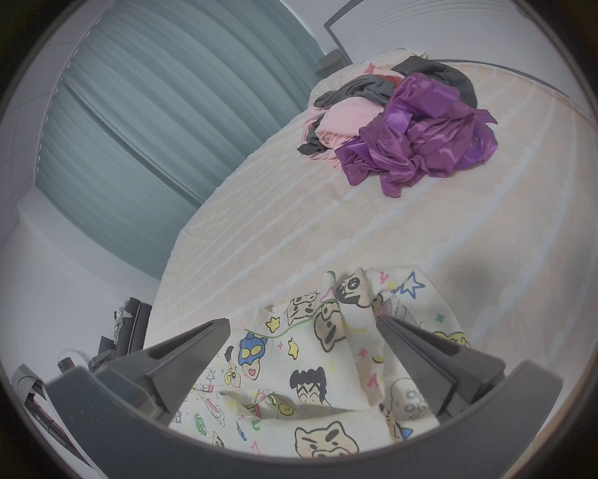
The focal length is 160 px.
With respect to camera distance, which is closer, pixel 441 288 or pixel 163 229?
pixel 441 288

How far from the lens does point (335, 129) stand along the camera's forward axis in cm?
26.9

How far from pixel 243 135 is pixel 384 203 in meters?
1.388

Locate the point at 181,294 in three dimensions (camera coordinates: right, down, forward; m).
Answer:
(-0.421, 0.197, 0.482)

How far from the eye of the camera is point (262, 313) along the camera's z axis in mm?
200

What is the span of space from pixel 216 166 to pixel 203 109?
0.493m

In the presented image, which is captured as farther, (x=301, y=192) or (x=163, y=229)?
(x=163, y=229)

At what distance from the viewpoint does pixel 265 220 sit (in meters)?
0.364

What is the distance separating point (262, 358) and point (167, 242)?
6.733ft

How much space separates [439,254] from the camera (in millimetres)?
127

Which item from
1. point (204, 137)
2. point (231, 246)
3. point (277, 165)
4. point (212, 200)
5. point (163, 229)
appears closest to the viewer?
point (231, 246)

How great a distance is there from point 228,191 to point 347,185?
741mm

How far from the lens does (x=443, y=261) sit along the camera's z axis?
0.122 meters

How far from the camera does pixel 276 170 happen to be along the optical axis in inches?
20.13

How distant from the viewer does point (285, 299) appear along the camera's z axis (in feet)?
0.695

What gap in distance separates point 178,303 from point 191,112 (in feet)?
4.555

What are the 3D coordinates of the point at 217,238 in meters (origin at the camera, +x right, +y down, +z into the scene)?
(-0.274, -0.006, 0.511)

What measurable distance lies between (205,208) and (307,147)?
91.6cm

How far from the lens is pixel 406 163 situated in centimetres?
16.5

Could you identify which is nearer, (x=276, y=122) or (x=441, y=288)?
(x=441, y=288)

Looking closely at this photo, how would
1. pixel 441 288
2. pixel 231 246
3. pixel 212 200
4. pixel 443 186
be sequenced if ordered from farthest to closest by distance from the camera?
pixel 212 200 → pixel 231 246 → pixel 443 186 → pixel 441 288

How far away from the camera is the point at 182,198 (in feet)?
4.402

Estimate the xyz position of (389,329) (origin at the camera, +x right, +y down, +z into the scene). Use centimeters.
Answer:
(4.7, 4.6, 7.0)
